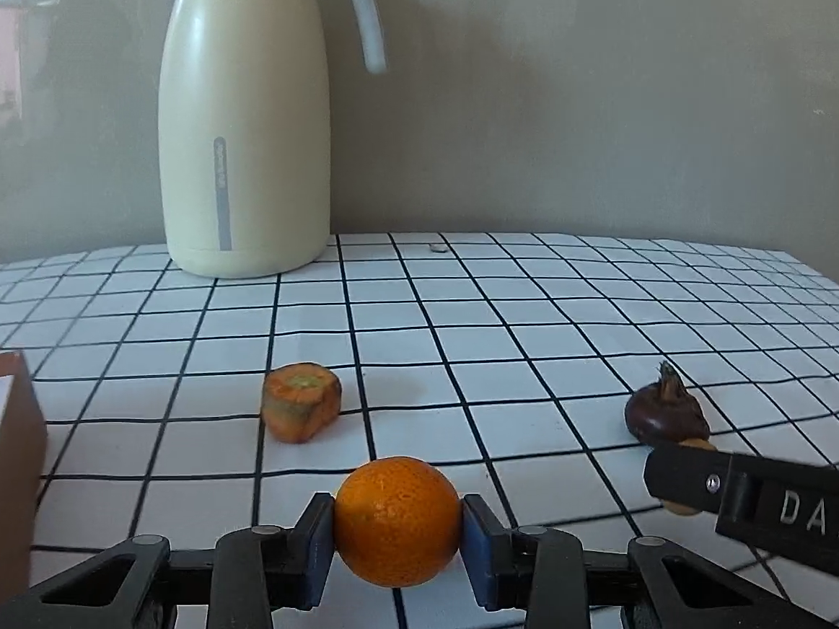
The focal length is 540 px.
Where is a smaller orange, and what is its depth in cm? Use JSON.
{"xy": [397, 508], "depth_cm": 12.9}
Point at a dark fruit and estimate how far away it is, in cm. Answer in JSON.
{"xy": [661, 411], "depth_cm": 21.2}
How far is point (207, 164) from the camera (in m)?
0.32
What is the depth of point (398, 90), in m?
0.42
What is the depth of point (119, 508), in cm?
18.1
